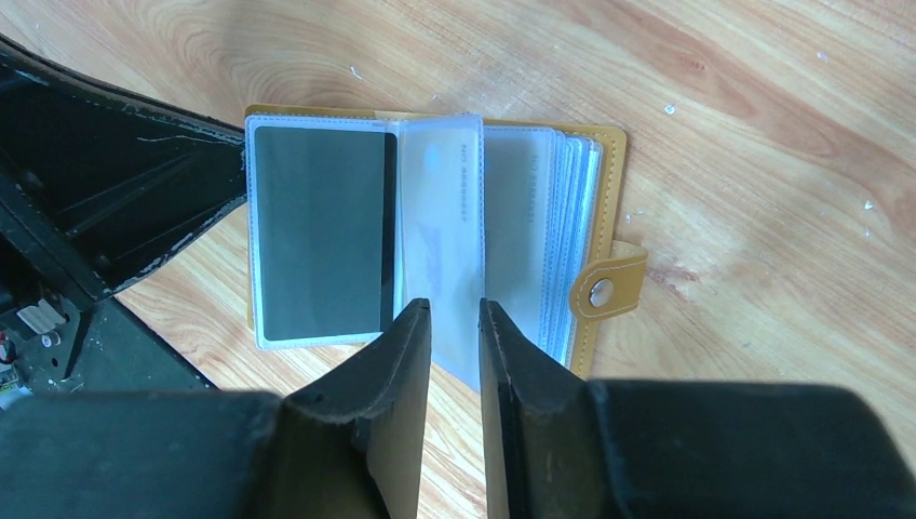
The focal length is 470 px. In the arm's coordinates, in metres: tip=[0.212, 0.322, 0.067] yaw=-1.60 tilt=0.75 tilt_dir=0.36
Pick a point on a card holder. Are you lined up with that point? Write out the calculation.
Card holder: pixel (507, 265)
Spot straight below the gripper: (457, 295)
Offset right in the picture ≈ 0.013 m
Offset up in the picture ≈ 0.007 m
Picture right, in the arm's axes = (cos(yaw), sin(yaw)) = (cos(-1.60), sin(-1.60)) = (-0.029, -1.000)
Picture up, in the arm's axes = (-sin(yaw), cos(yaw)) = (1.000, -0.029)
Move = offset right · picture right + offset up · picture up = 0.013 · (-0.029, -1.000) + 0.007 · (1.000, -0.029) = (0.007, -0.013) m
Goal = tip + move = (0.212, 0.322) + (0.007, -0.013) = (0.219, 0.309) m
Length of the move = √(0.007² + (-0.013)²) = 0.015 m
Lined up (within 0.02 m)? 0.015 < 0.02, so yes
